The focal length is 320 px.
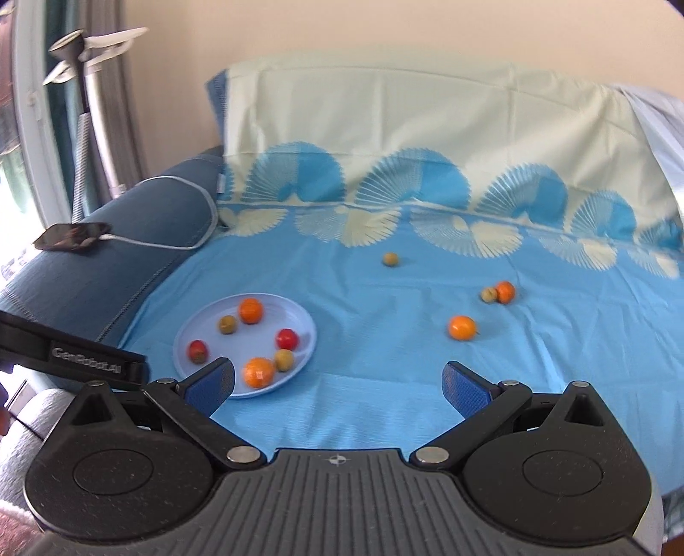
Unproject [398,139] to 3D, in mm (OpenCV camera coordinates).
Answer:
(135, -338, 670)

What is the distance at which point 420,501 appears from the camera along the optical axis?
0.146 feet

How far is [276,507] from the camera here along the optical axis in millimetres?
43

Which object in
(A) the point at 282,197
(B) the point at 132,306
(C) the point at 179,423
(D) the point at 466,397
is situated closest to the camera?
(C) the point at 179,423

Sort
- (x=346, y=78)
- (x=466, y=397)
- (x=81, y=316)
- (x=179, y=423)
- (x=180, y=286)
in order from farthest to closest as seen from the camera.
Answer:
(x=346, y=78)
(x=180, y=286)
(x=81, y=316)
(x=466, y=397)
(x=179, y=423)

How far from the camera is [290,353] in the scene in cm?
39.6

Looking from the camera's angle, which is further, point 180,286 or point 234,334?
point 180,286

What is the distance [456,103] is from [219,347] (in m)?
0.694

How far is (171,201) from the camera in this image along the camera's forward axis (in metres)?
0.575

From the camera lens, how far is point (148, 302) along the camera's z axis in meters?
0.499

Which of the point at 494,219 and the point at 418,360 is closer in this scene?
the point at 418,360

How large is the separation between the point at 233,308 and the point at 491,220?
1.913 feet

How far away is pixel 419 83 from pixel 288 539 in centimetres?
78.3

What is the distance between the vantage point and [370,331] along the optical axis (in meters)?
0.448

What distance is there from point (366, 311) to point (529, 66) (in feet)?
2.337

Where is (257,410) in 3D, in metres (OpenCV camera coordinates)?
(-0.093, 0.142, 0.342)

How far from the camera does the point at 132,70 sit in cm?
77.1

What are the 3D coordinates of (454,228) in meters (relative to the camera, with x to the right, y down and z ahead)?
(0.256, -0.131, 0.674)

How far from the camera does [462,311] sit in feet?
1.561

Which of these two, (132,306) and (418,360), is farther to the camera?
(132,306)

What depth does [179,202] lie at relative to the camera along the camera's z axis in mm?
592

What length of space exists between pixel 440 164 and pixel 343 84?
0.291 m

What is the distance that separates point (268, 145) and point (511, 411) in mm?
771
